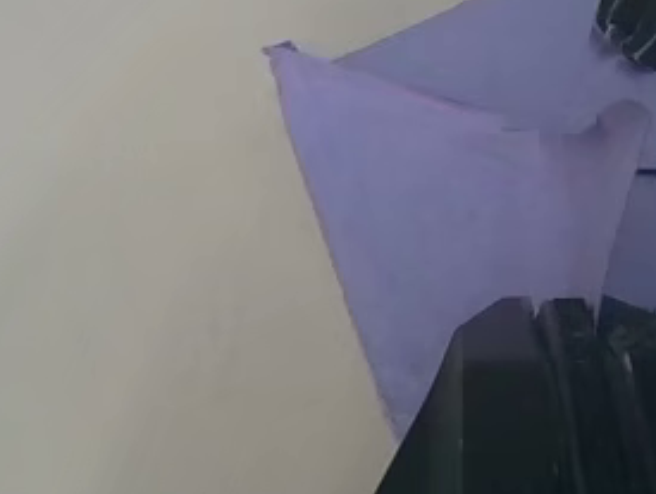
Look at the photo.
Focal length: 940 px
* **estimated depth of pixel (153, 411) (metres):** 0.120
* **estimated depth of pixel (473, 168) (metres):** 0.109
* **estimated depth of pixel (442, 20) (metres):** 0.132
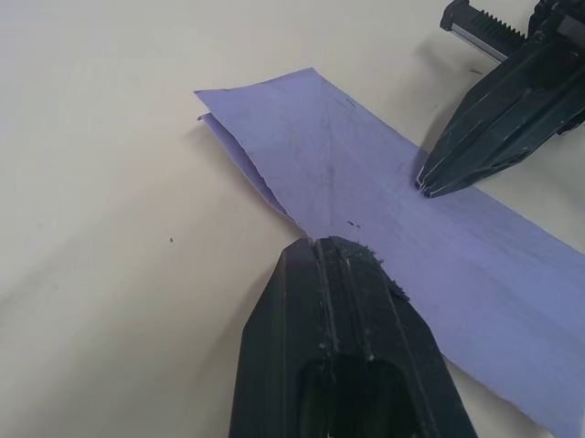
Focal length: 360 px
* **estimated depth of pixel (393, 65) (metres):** 0.171
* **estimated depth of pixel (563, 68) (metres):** 0.124
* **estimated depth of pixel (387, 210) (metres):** 0.118
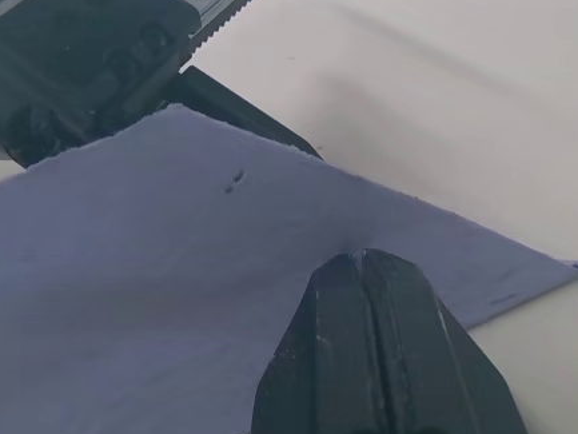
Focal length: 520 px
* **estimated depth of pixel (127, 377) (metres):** 0.110
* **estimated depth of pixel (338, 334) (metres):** 0.068
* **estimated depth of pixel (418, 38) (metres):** 0.187
